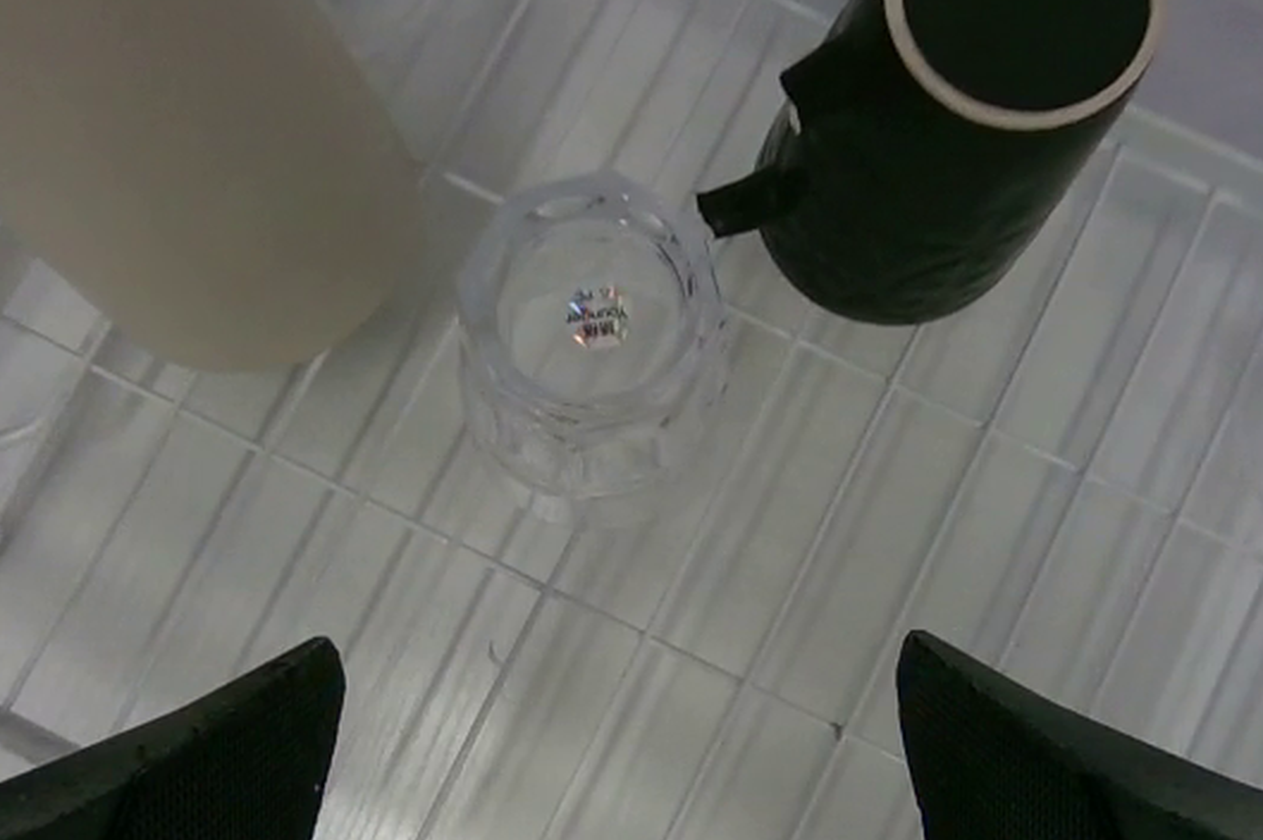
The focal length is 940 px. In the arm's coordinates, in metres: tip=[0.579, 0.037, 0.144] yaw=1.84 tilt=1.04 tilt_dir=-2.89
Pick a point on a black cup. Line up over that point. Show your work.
Black cup: pixel (960, 91)
Going straight down, the gripper lands at: (605, 670)
Offset right in the image ≈ 0.059 m
Offset up in the image ≈ 0.095 m
Image right, in the arm's axes = (cos(yaw), sin(yaw)) = (cos(1.84), sin(1.84)) = (-0.266, 0.964)
Image up, in the arm's axes = (-sin(yaw), cos(yaw)) = (-0.964, -0.266)
Move = offset right × image right + offset up × image up = 0.059 × (-0.266, 0.964) + 0.095 × (-0.964, -0.266) = (-0.107, 0.032) m
New position = tip + move = (0.579, 0.037) + (-0.107, 0.032) = (0.472, 0.069) m
Distance to move = √((-0.107)² + 0.032²) = 0.112 m
Already lined up (within 0.02 m)? 0.112 ≥ 0.02, so no
